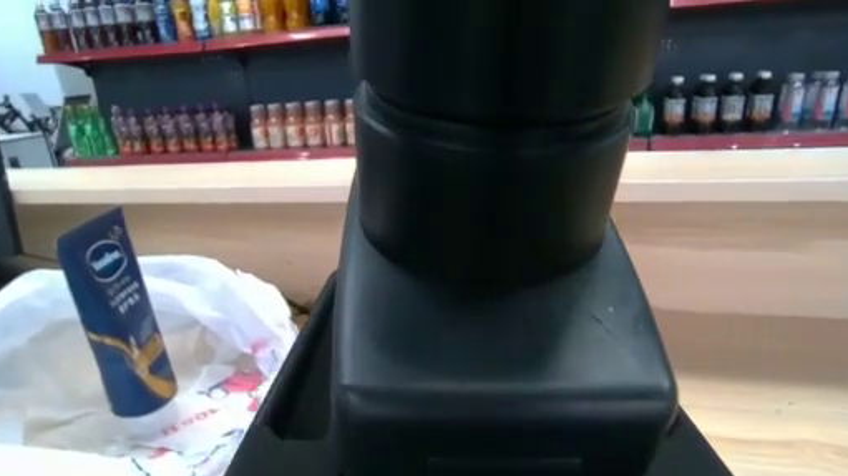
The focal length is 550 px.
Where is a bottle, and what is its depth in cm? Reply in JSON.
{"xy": [732, 102], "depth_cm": 168.6}
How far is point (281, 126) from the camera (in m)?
2.05
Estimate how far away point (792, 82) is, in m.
1.64
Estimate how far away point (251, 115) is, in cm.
204.7
